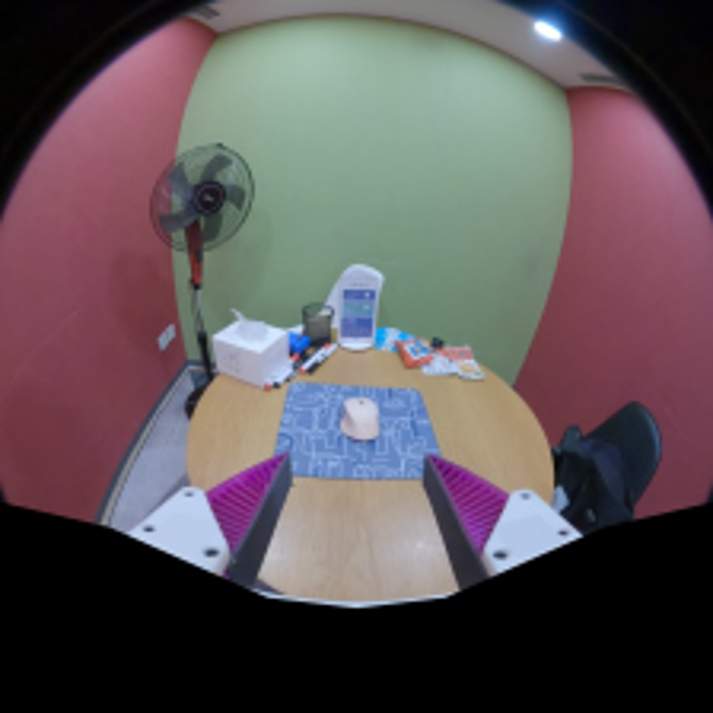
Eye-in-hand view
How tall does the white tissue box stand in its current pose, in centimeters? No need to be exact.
9
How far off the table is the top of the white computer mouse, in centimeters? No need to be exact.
5
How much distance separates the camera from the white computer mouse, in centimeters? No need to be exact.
50
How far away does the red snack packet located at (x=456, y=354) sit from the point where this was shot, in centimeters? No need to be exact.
81
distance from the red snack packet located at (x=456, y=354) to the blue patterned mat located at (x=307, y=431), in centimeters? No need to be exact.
52
